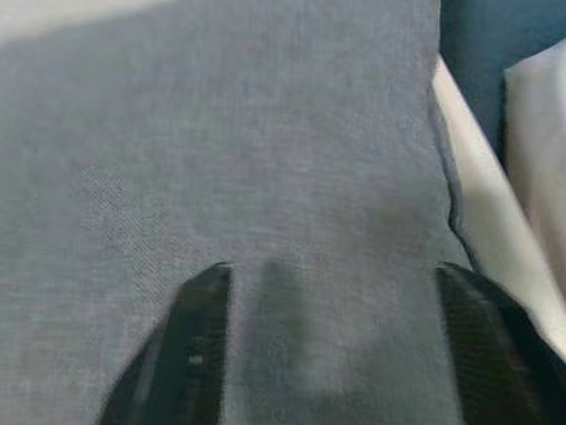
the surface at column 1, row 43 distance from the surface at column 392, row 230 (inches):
8.5
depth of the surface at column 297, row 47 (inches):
8.4
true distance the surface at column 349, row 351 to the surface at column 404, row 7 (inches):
6.2
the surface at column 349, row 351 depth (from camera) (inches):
6.3
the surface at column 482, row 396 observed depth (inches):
3.5
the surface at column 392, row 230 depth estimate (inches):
6.8
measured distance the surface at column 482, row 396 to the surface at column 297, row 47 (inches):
6.3
